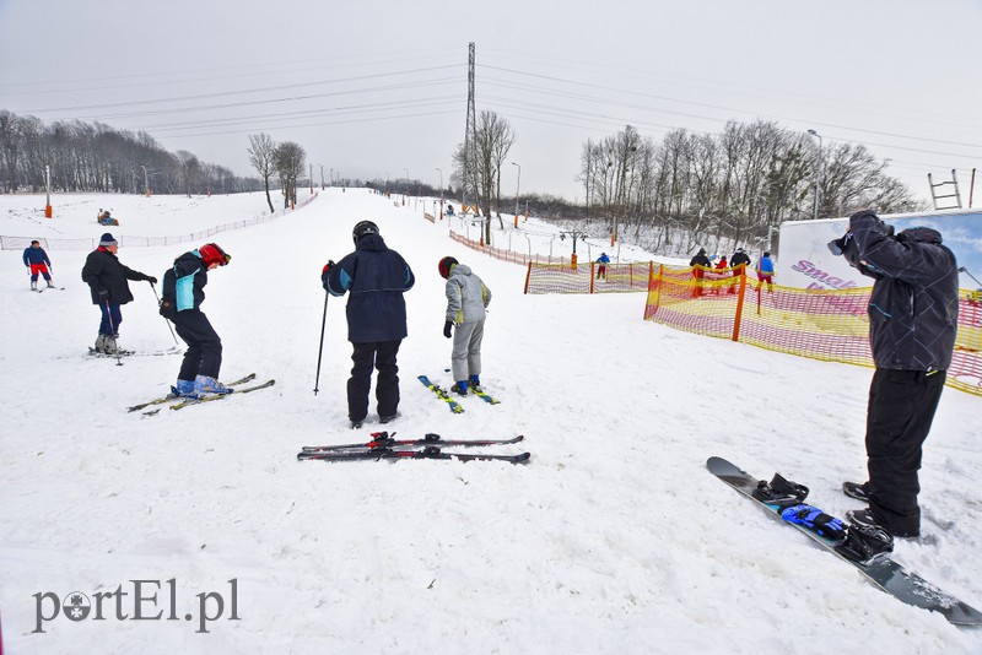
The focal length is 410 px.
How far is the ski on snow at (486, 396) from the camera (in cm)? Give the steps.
Opposite edges: (469, 386), (497, 404)
Actual span ~ 41.1 cm
Span in pixels = sqrt((497 - 469)**2 + (404 - 386)**2) = 33 px
Distance from the camera = focal length * actual span / span in pixels = 410 * 41.1 / 33 = 510.6 cm
